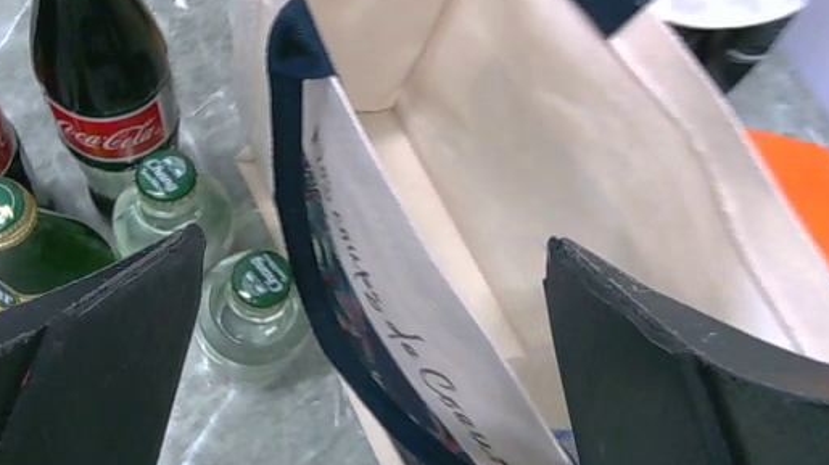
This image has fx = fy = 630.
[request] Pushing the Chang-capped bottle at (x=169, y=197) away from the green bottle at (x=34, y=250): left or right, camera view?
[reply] Right
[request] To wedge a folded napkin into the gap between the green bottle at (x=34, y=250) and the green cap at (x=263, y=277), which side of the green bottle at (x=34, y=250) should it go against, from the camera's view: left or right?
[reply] Right
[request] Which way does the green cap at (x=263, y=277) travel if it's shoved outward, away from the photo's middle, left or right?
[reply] Left
